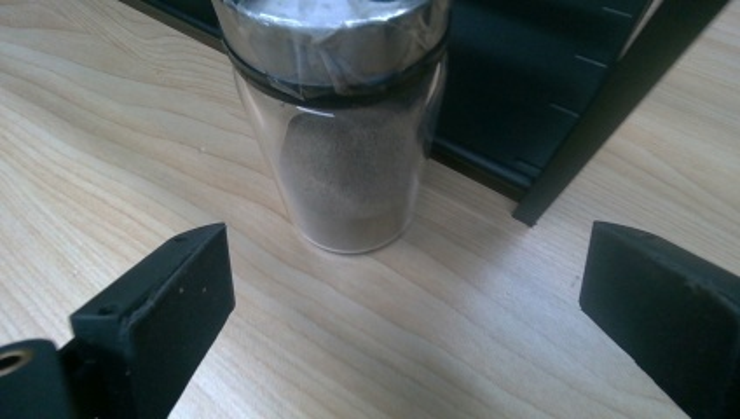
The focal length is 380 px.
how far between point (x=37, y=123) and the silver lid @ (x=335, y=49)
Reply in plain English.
Around 20.8 centimetres, point to point.

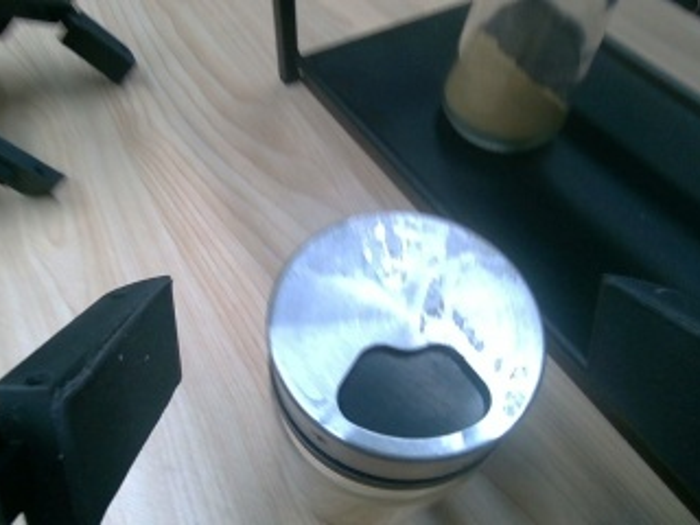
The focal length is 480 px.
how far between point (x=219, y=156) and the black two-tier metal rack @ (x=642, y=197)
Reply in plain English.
Around 22.7 centimetres, point to point.

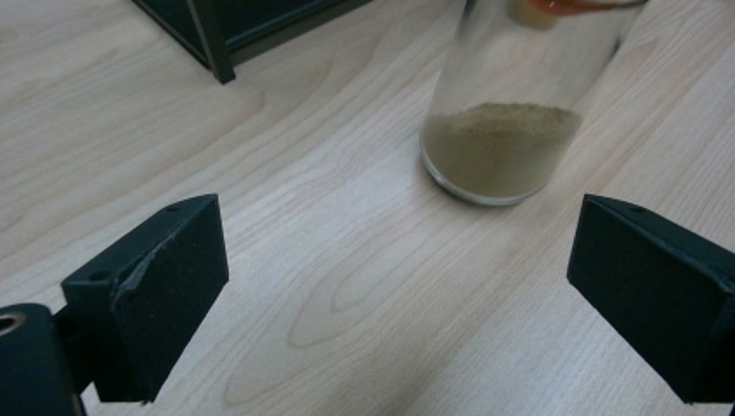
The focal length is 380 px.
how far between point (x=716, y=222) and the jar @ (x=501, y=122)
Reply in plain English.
Around 17.6 centimetres, point to point.

